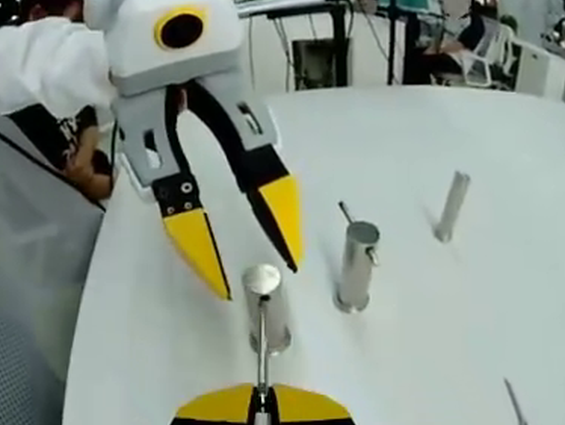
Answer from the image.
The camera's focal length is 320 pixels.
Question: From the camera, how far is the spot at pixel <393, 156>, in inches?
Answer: 14.5 in

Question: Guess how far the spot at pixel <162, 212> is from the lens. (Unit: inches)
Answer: 5.9 in

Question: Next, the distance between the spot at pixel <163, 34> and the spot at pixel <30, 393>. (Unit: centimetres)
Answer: 26.2 cm

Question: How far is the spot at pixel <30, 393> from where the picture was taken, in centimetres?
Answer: 15.5 cm

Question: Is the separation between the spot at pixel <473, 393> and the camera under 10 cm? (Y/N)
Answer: N

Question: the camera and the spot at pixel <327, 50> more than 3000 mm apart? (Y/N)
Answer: N

